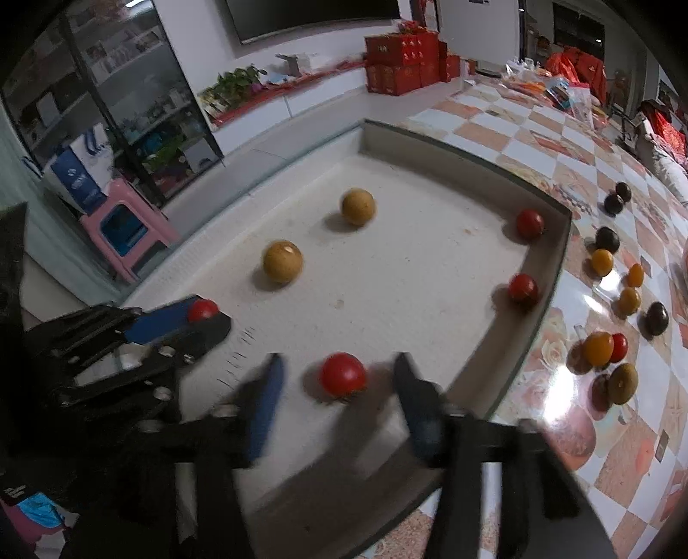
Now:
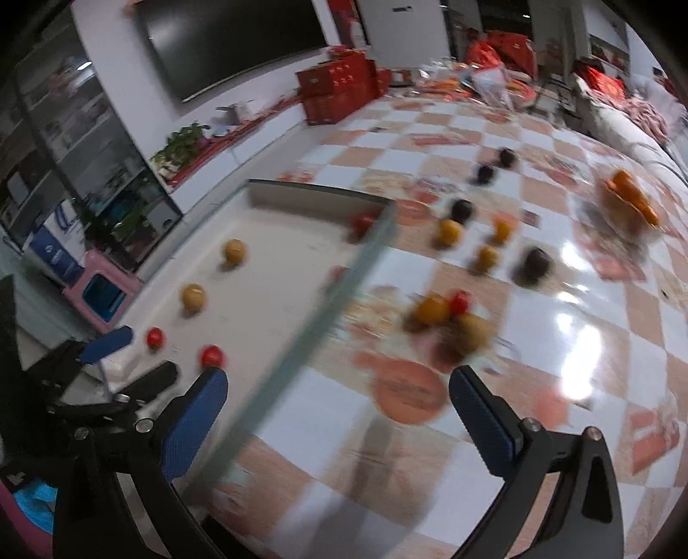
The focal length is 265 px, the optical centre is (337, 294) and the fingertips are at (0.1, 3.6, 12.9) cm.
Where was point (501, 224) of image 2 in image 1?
[633, 266]
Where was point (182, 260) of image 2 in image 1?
[260, 201]
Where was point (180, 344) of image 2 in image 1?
[256, 330]
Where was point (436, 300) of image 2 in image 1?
[610, 342]
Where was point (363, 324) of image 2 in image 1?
[537, 351]
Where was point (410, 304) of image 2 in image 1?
[573, 336]
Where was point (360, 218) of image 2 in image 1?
[528, 214]
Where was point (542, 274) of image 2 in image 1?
[660, 331]
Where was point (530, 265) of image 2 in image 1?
[653, 319]
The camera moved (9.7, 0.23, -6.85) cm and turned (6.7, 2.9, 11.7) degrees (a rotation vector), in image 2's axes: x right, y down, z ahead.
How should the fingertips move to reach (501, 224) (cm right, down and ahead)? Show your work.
Match in image 1: (633, 266)
Lens distortion: too large to triangulate
Depth ~ 19.1 cm
Right of the camera ~ 14.1 cm
Down from the camera ~ -6.0 cm
Offset = (right, down, depth) - fingertips = (14.1, -6.0, 19.1) - (0.1, 3.6, 12.9) = (14.0, -9.6, 6.2) cm
Between the fingers? no
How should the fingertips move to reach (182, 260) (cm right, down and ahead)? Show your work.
Match in image 1: (260, 201)
Lens distortion: too large to triangulate
Depth ~ 26.9 cm
Right of the camera ~ -18.2 cm
Down from the camera ~ -3.9 cm
Offset = (right, down, depth) - fingertips = (-18.2, -3.9, 26.9) - (0.1, 3.6, 12.9) = (-18.3, -7.5, 14.0) cm
Between the fingers? no
